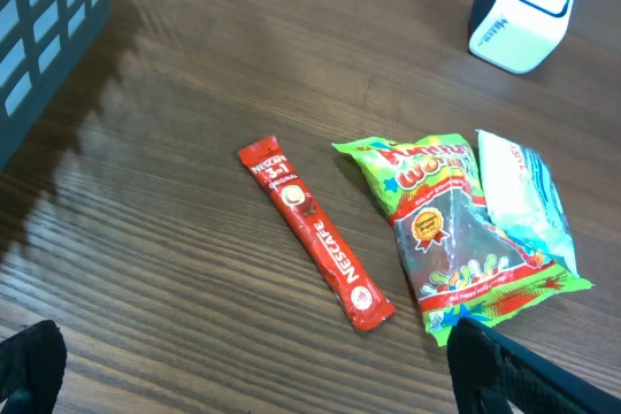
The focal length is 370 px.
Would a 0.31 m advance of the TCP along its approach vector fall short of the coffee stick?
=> No.
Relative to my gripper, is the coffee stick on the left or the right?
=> Right.
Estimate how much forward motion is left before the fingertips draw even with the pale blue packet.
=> Roughly 0.204 m.
